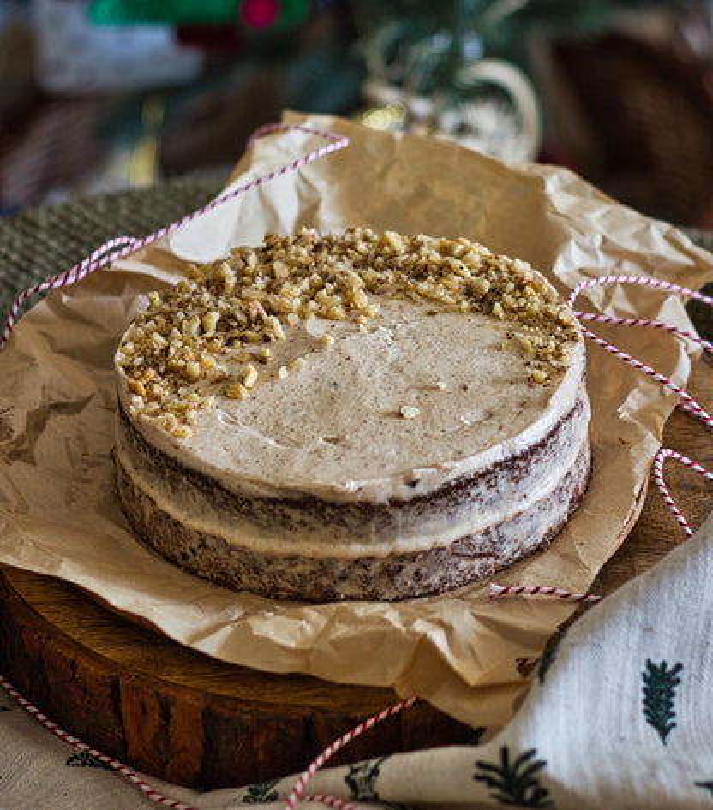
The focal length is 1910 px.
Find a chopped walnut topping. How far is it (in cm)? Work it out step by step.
Position in the image: (329, 293)
Edges: (117, 351), (539, 276)
Apparent span = sqrt((539 - 117)**2 + (351 - 276)**2) = 429 px
Real span ~ 19.2 cm
Depth = focal length * real span / apparent span = 1910 * 19.2 / 429 = 85.5 cm
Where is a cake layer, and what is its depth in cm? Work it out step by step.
Position in the image: (360, 569)
Edges: (161, 555), (552, 538)
Apparent span = sqrt((552 - 161)**2 + (555 - 538)**2) = 391 px
Real span ~ 16.0 cm
Depth = focal length * real span / apparent span = 1910 * 16.0 / 391 = 78.2 cm
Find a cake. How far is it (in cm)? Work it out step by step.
Position in the image: (352, 416)
Edges: (119, 430), (585, 403)
Apparent span = sqrt((585 - 119)**2 + (430 - 403)**2) = 467 px
Real span ~ 19.5 cm
Depth = focal length * real span / apparent span = 1910 * 19.5 / 467 = 79.8 cm
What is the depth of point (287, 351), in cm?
82.8
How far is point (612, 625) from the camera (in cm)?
72.6
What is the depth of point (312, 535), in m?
0.77
